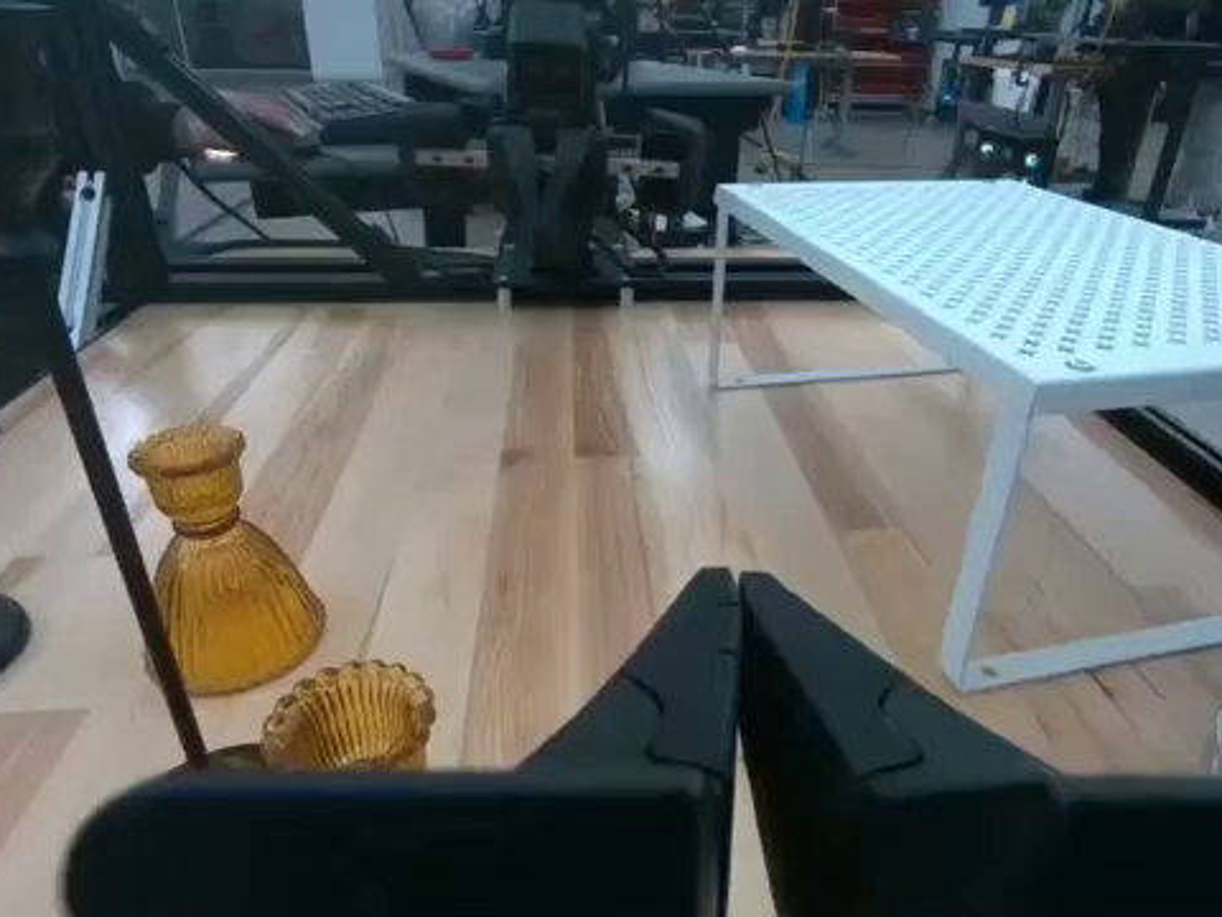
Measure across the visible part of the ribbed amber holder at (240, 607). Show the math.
Physical size ≈ 10.3 cm
Edges: (181, 428), (265, 682)
Apparent size = √((265 - 181)² + (682 - 428)²) = 268 px
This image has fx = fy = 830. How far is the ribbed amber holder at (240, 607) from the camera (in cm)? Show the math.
Distance from the camera = focal length · physical size / apparent size = 830 · 10.3 / 268 = 31.9 cm
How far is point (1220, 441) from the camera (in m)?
0.50
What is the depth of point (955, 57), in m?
4.47
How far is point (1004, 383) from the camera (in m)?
0.27
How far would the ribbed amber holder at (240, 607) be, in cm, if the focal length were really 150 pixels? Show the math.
Distance from the camera = focal length · physical size / apparent size = 150 · 10.3 / 268 = 5.8 cm
